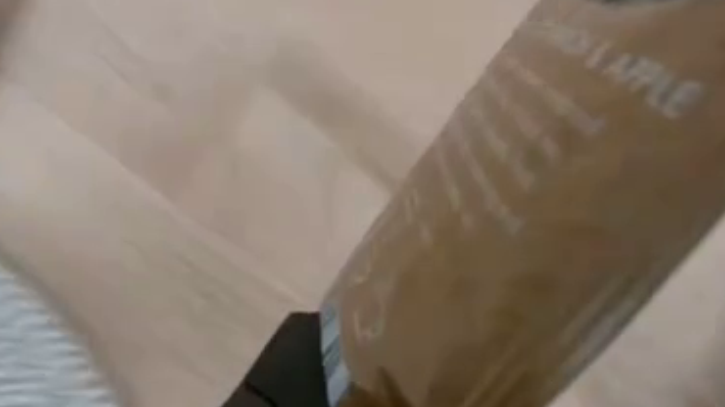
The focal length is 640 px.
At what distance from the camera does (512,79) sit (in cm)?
8.6

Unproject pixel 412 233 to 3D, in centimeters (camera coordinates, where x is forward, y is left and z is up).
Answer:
(8.5, -0.6, -0.4)

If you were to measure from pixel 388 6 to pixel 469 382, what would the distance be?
0.112 m

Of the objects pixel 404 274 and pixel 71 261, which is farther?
pixel 71 261

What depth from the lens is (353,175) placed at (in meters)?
0.155

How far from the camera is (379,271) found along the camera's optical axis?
8.8 cm

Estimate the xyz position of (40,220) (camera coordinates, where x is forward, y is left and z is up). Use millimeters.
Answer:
(138, 75, -4)

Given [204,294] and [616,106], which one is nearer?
[616,106]

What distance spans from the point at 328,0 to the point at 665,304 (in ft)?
0.391

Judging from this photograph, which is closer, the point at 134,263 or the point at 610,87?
the point at 610,87

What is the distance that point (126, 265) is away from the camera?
0.144 metres

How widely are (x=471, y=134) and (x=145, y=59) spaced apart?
87mm

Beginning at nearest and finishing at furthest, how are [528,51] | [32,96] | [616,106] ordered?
[616,106], [528,51], [32,96]

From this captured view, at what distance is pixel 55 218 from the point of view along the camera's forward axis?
0.139m

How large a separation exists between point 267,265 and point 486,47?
76 millimetres

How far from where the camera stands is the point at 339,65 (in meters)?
0.152

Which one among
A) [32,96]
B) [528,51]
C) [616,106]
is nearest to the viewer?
[616,106]

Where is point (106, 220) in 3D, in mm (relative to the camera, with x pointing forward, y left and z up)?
(142, 60, -4)

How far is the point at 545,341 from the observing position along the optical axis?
0.060 metres

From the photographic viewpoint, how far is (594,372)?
17.5 centimetres

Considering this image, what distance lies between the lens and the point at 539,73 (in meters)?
0.079

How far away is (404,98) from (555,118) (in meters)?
0.089

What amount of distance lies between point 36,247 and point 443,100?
0.104 meters
